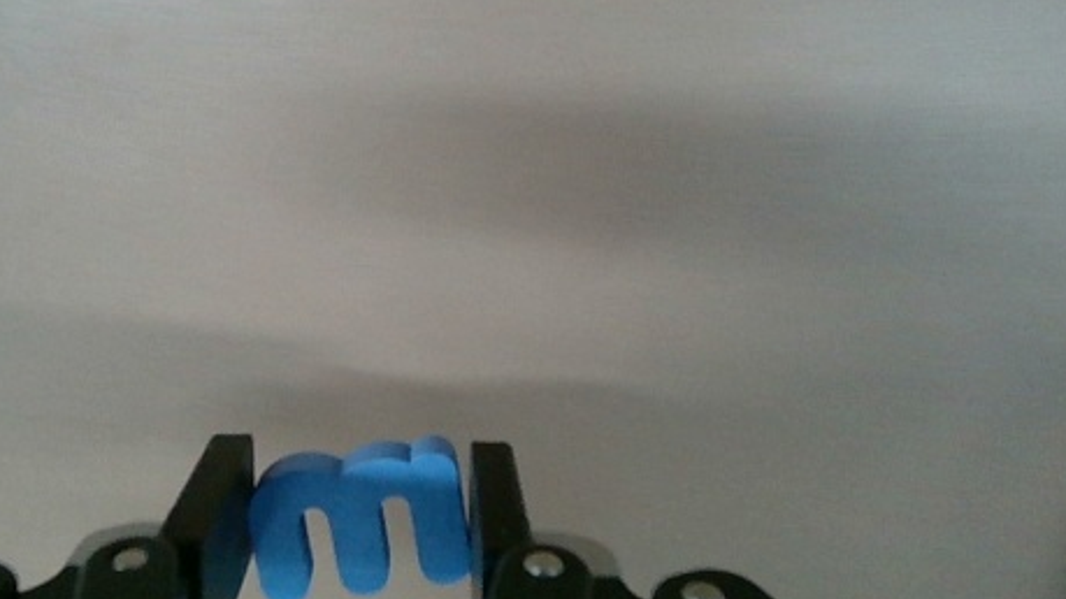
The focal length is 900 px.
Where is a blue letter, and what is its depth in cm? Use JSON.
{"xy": [358, 518], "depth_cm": 15.0}
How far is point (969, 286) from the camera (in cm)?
22.4
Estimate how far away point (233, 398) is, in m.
0.229
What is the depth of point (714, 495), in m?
0.232
